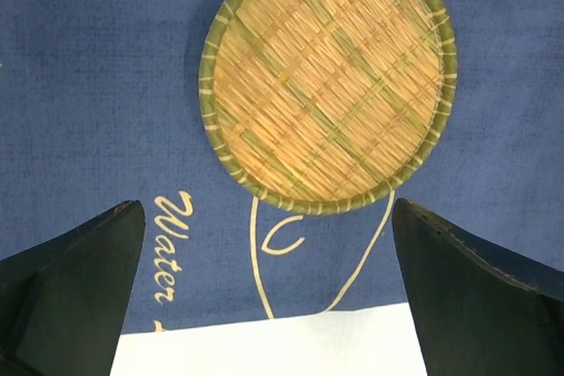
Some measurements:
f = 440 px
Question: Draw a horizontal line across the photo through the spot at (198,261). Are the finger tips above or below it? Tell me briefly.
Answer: The finger tips appear above the spot at (198,261) in the photo.

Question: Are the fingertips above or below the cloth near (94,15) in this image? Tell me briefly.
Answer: The fingertips appear below the cloth near (94,15) in the image.

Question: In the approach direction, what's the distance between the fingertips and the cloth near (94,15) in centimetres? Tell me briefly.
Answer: 14.3 centimeters ahead.

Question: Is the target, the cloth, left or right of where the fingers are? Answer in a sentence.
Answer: The answer is left.

